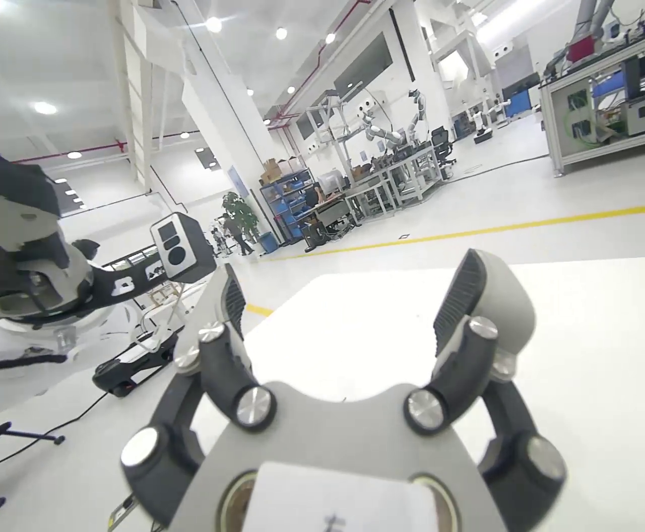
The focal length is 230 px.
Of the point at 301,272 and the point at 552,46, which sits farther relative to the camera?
the point at 552,46

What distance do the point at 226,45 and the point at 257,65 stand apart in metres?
0.828

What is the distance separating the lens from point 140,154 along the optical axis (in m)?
6.085

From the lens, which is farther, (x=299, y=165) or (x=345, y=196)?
(x=299, y=165)

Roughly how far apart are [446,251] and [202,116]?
5950mm

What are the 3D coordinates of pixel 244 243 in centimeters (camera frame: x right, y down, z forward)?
(-276.3, -16.4, 632.1)

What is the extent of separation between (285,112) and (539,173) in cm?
720.6

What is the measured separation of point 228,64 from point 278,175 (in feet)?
10.622

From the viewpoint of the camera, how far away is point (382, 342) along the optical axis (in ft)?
1.392

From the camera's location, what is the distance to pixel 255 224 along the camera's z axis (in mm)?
6093

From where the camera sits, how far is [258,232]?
6168 mm

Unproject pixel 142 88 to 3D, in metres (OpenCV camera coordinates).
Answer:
(-4.413, -3.558, 4.974)

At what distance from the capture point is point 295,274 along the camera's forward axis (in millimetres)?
3357

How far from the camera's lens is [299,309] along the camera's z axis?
0.708 meters

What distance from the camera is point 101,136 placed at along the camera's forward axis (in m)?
5.951

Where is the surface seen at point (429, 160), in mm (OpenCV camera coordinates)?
(1747, -1774, 4482)

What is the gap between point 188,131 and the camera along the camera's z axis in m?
6.823

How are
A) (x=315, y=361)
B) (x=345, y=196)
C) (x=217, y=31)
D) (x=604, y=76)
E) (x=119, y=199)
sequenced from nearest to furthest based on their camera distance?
(x=315, y=361), (x=604, y=76), (x=345, y=196), (x=217, y=31), (x=119, y=199)

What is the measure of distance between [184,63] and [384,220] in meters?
5.243

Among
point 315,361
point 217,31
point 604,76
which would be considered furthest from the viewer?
point 217,31

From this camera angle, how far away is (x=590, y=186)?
6.456 ft

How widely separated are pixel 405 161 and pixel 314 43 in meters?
4.987

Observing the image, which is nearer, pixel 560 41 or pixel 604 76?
pixel 604 76
